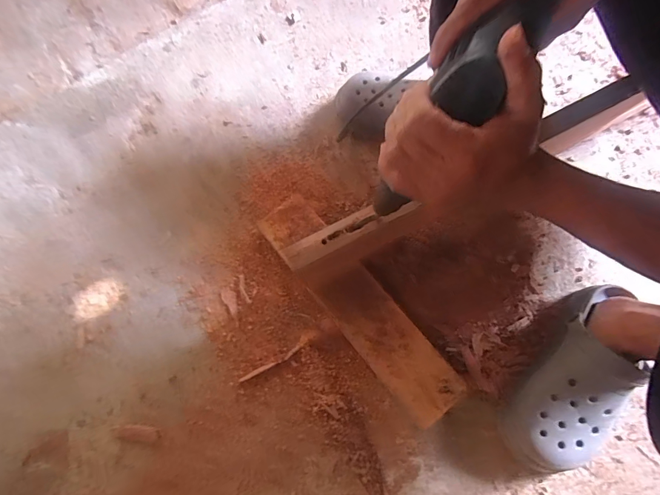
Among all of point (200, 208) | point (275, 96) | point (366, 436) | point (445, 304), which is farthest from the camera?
point (275, 96)

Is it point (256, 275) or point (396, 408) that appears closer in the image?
point (396, 408)

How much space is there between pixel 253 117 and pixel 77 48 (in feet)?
1.441

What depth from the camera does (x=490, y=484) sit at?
46.7 cm

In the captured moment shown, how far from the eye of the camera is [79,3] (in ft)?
2.611

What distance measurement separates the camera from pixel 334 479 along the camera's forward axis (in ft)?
1.532

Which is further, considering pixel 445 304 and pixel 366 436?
pixel 445 304

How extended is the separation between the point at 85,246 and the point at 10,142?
0.260 m

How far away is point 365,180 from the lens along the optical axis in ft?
1.982

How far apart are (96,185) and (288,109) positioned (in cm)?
34.7

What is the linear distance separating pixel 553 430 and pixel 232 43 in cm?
80.6

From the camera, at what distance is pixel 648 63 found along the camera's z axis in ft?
1.501

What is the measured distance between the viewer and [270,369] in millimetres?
506

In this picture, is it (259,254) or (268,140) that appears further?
(268,140)

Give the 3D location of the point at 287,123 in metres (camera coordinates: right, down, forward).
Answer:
(-0.075, -0.217, 0.641)

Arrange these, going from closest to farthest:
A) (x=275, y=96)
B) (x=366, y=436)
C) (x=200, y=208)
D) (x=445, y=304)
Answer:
(x=366, y=436)
(x=445, y=304)
(x=200, y=208)
(x=275, y=96)

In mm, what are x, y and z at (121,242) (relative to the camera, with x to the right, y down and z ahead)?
(-330, -8, 574)

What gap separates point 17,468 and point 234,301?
1.132 feet

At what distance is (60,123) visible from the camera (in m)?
0.642

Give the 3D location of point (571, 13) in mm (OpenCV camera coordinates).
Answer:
(162, -157, 248)

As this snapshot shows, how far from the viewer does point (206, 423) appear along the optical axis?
490mm

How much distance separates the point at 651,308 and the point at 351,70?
57.8 cm

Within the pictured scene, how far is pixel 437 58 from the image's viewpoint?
27.1 cm
